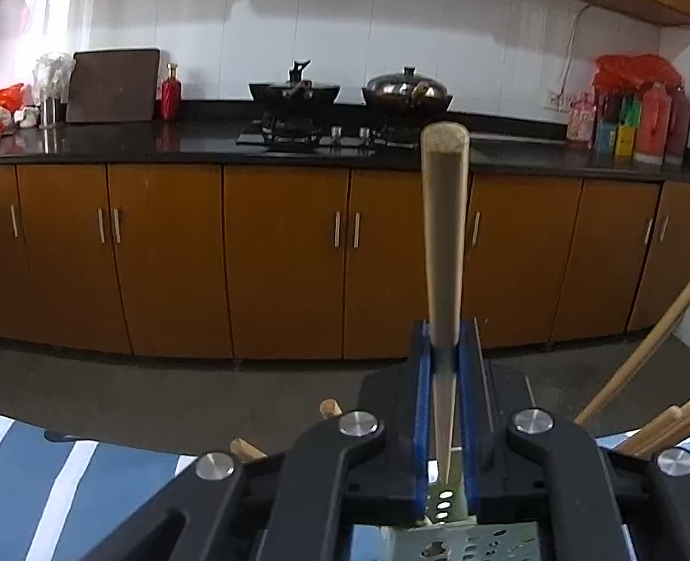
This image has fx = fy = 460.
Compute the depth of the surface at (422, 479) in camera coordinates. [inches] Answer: 2.9 inches
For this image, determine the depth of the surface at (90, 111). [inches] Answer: 62.6 inches
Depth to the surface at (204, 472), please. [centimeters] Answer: 7.3 centimeters
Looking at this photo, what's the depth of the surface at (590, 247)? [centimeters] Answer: 149.0 centimeters
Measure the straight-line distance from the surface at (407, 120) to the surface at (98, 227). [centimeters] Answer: 108.6 centimeters
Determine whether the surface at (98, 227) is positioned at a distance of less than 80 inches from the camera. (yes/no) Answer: yes
